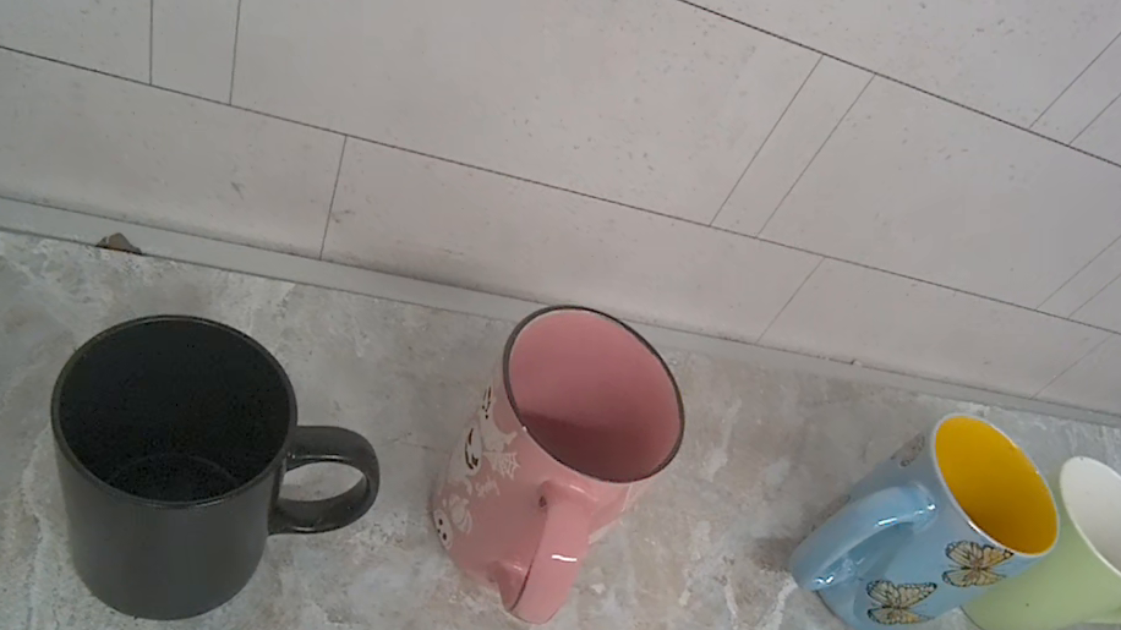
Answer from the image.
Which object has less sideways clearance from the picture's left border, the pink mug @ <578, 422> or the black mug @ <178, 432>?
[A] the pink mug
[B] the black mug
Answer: [B] the black mug
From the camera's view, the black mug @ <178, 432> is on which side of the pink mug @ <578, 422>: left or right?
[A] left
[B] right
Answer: [A] left
